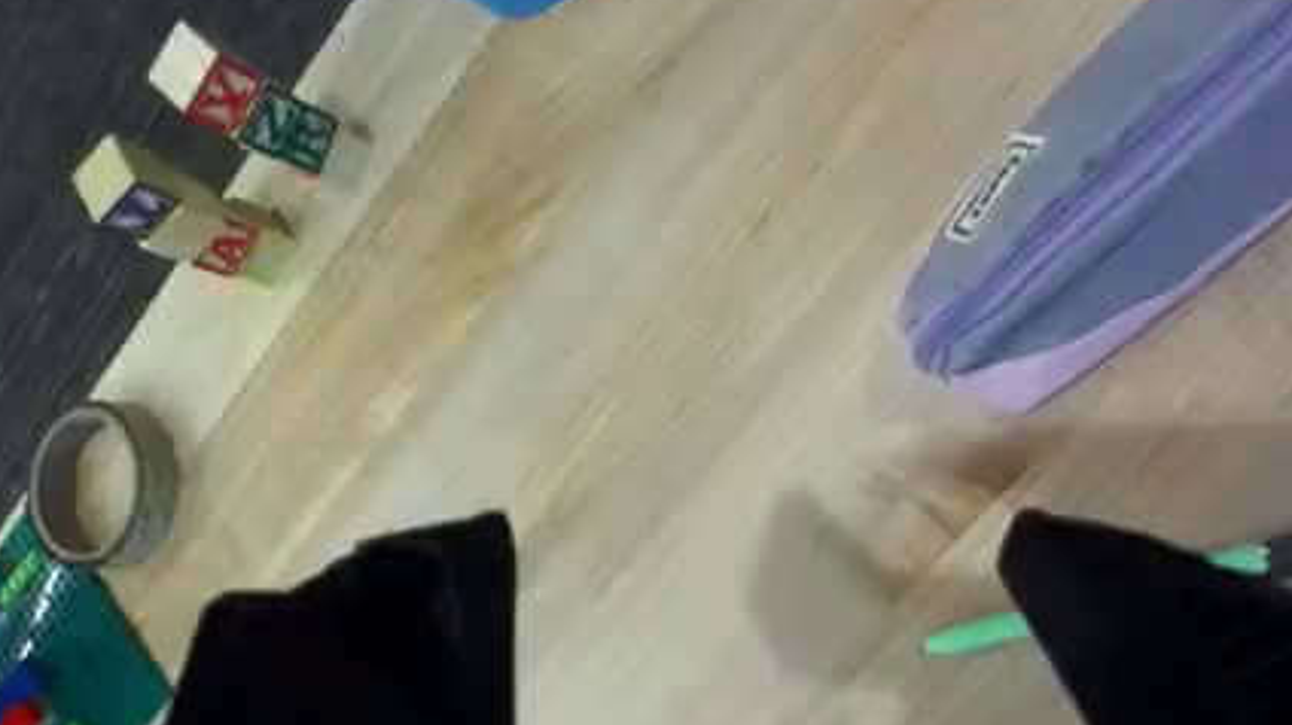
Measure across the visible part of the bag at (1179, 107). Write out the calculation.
Real size ≈ 7.9 cm
Endpoints: (1116, 29), (1271, 220)
Size in the image = √((1271 − 1116)² + (220 − 29)²) = 246 px
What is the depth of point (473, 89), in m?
0.544
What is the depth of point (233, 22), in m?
1.822
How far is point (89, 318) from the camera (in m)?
1.956
